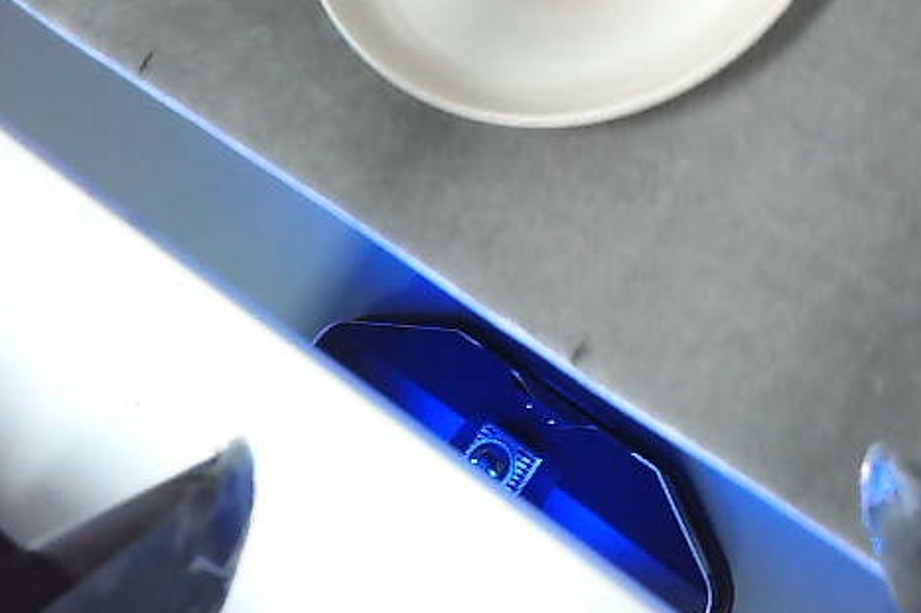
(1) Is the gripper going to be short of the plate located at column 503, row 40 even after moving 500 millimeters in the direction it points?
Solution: No
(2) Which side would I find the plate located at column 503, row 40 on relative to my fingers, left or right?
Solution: left
